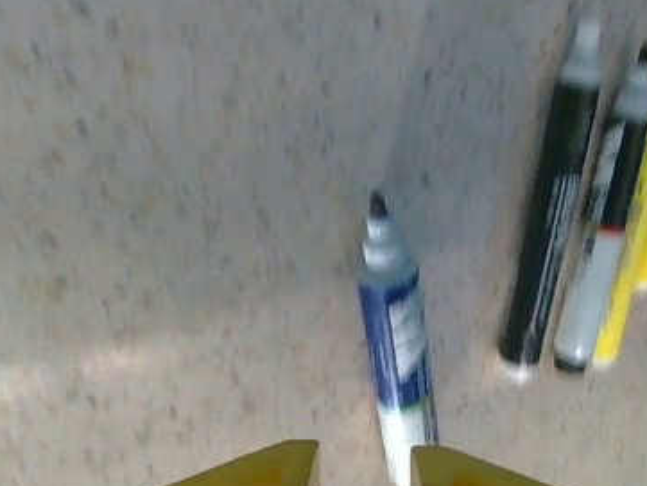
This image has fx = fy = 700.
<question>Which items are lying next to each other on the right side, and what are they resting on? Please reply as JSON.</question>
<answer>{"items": ["black marker", "white and black marker", "yellow items"], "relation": "next to each other", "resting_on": "speckled surface"}</answer>
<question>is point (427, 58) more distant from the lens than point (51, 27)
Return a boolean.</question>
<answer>true</answer>
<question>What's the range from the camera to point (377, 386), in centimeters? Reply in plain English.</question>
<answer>I'd estimate 22.6 centimeters.</answer>
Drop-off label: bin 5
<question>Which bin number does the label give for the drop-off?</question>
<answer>The label says bin 5.</answer>
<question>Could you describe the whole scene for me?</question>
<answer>A camera looks down on a pale, speckled surface where a blue and white marker lies uncapped with its dark tip pointing away from the gripper. A cluster of black, white and yellow pens or markers lies to the right. The image is a bit blurry, and two yellowish gripper fingers reach in from the bottom edge.</answer>
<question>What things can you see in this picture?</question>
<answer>There are several markers or pens lying on a speckled surface, plus two yellowish gripper fingertips at the bottom edge.</answer>
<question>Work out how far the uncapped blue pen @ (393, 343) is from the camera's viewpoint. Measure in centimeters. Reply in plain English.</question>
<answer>The uncapped blue pen @ (393, 343) sits about 21.0 centimeters away.</answer>
